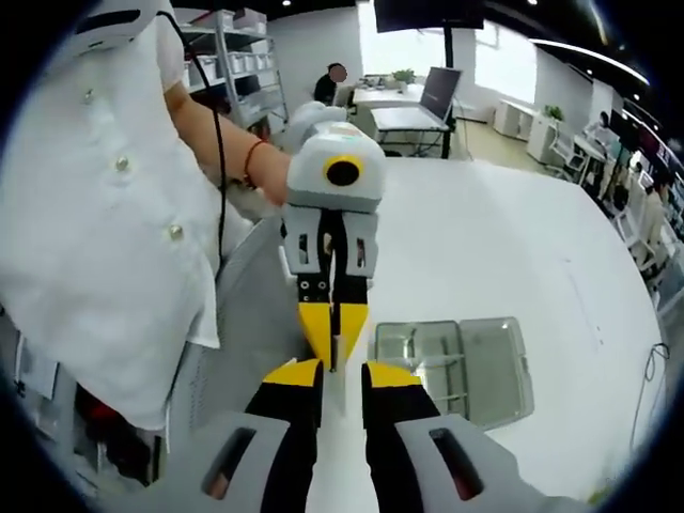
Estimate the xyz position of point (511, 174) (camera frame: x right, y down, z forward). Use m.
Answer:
(0.628, -0.325, 0.626)

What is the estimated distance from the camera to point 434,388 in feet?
0.853

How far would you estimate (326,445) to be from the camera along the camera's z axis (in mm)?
225

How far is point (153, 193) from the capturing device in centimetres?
13.9

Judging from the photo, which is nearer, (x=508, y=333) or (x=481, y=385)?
(x=481, y=385)

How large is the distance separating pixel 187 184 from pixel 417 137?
276.0 cm

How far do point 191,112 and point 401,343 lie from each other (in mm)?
494

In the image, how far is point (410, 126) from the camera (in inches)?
26.22

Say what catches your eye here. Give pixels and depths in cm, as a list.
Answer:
- box (459, 363): 25.2 cm

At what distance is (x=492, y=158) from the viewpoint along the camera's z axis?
234.6cm

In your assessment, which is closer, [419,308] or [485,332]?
[485,332]

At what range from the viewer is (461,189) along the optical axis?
563 mm

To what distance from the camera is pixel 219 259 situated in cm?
24.5

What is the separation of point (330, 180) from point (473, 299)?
0.327 m

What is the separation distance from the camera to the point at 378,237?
18.27 inches

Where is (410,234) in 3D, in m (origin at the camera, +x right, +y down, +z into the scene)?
(0.143, -0.058, 0.461)

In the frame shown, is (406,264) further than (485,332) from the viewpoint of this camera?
Yes

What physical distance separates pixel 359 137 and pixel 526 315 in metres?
0.402
